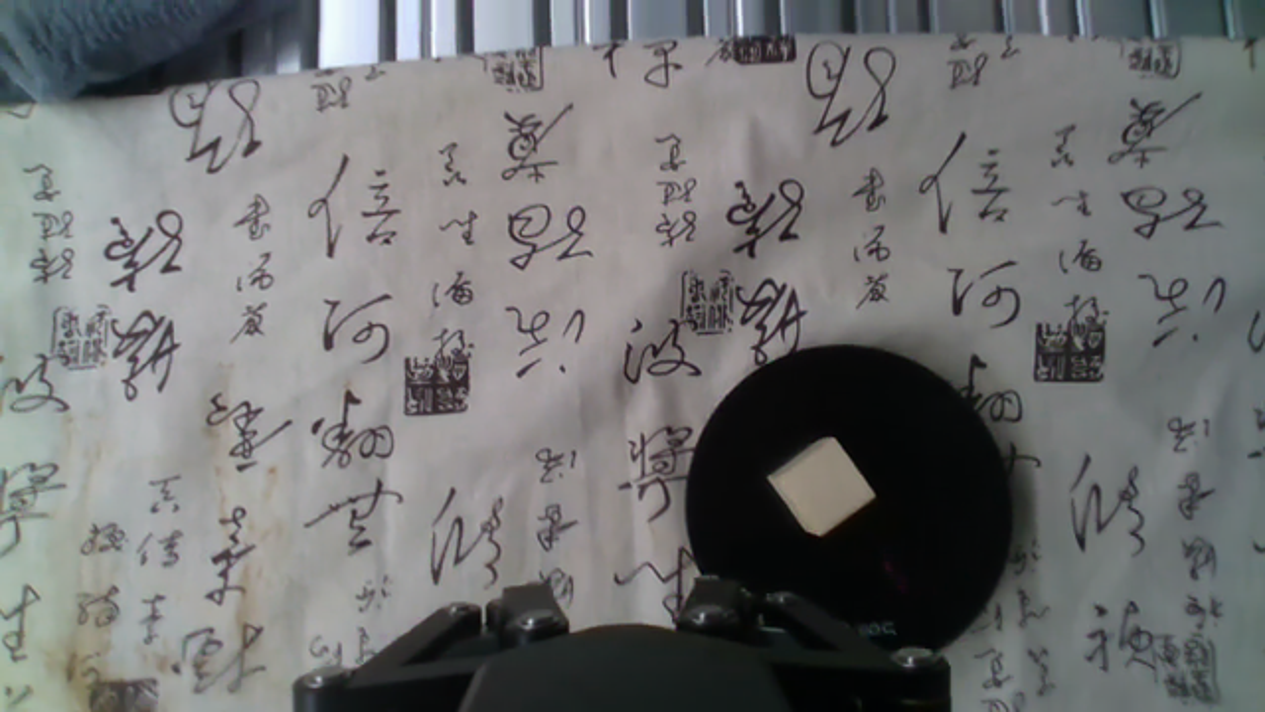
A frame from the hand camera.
The estimated width of the block at pixel (819, 485) is 0.033 meters.
The distance separating the block at pixel (819, 485) and the scale at pixel (929, 554) is roughly 0.071 meters.
From the lens, the scale at pixel (929, 554) is about 0.408 meters away.
